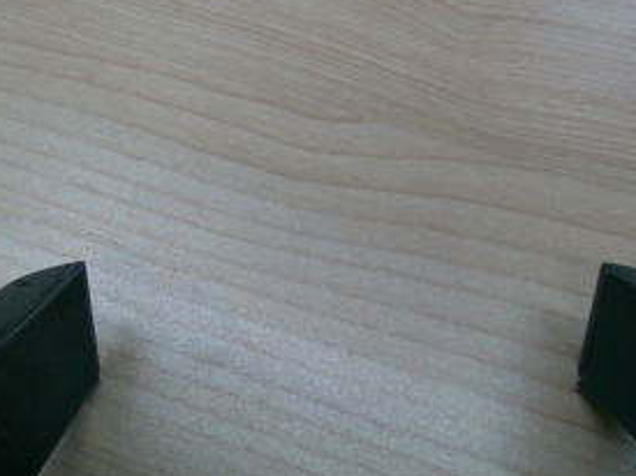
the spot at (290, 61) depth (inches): 5.2
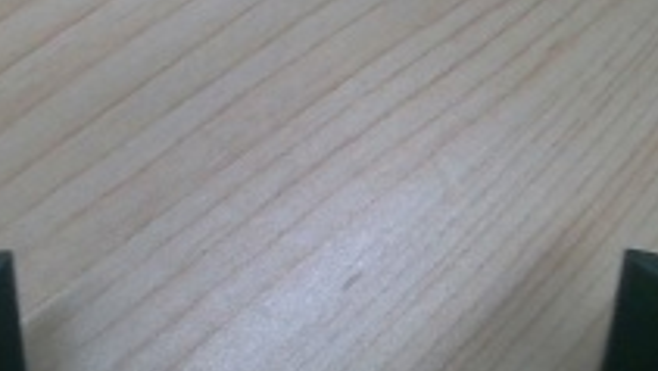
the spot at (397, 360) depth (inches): 4.3
